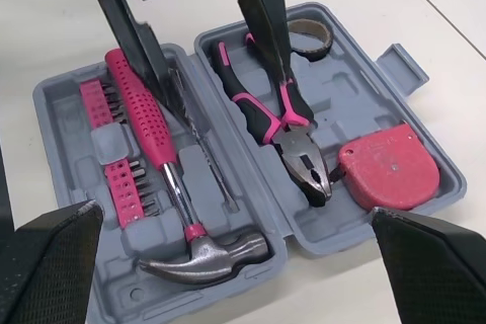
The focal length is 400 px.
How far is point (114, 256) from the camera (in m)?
0.244
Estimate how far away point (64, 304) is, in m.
0.075
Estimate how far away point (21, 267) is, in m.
0.065
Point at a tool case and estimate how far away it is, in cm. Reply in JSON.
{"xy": [355, 94], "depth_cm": 29.9}
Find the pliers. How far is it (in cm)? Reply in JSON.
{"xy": [286, 132], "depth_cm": 27.4}
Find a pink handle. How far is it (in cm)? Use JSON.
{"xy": [149, 125], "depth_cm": 27.5}
